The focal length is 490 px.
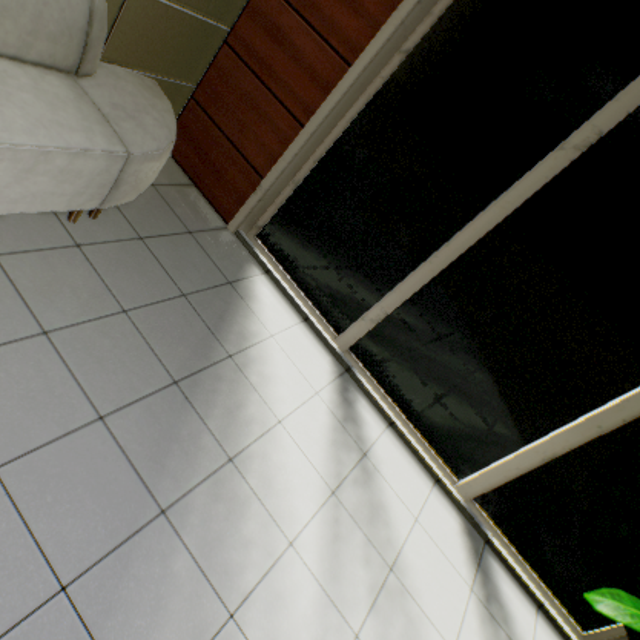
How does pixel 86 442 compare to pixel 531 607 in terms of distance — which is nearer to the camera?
pixel 86 442

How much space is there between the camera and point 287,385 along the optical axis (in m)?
3.23

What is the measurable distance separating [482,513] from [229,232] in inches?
112

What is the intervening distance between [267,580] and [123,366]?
4.02 feet

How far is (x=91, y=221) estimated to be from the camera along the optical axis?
2.90 m

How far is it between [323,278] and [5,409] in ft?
8.34

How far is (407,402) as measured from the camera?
387cm

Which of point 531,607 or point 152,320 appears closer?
point 152,320

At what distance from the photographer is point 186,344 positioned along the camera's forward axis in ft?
9.23

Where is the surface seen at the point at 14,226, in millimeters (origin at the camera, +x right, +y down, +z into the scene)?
(-1660, -508, 2455)

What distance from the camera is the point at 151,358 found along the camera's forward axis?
2561 millimetres

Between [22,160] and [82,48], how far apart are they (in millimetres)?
909

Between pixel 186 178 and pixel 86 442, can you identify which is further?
pixel 186 178

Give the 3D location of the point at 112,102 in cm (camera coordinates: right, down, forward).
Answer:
(-122, -128, 271)

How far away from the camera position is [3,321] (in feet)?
6.83

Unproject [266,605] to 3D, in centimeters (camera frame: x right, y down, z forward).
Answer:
(-25, 124, 217)

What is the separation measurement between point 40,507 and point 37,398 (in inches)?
18.4

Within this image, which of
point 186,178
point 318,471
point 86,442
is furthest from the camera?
point 186,178

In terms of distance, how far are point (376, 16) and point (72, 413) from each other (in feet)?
9.76

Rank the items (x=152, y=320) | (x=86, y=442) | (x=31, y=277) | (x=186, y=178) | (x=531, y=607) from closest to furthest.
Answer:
(x=86, y=442) → (x=31, y=277) → (x=152, y=320) → (x=531, y=607) → (x=186, y=178)

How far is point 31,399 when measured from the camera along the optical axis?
196 centimetres

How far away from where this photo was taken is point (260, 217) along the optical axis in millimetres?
4020

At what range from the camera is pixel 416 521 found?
3275 millimetres
